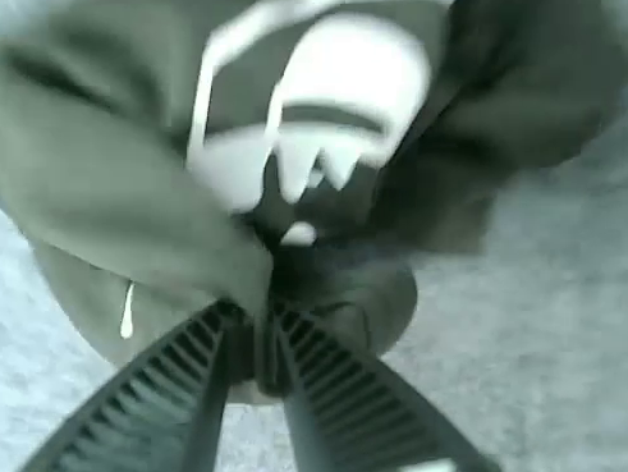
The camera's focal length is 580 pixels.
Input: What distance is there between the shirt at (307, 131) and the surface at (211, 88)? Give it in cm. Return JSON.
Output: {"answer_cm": 2.8}
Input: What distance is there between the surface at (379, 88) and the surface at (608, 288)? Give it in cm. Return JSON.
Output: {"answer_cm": 9.7}
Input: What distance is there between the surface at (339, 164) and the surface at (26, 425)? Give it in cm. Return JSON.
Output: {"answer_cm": 18.5}
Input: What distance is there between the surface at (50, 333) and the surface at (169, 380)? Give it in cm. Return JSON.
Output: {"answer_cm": 15.9}
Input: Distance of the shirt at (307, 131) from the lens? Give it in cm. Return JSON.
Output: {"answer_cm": 15.3}
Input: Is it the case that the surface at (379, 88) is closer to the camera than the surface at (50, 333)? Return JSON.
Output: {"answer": true}
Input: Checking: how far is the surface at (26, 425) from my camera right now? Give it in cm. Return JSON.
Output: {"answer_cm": 24.4}
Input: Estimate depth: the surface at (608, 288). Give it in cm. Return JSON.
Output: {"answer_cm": 18.4}
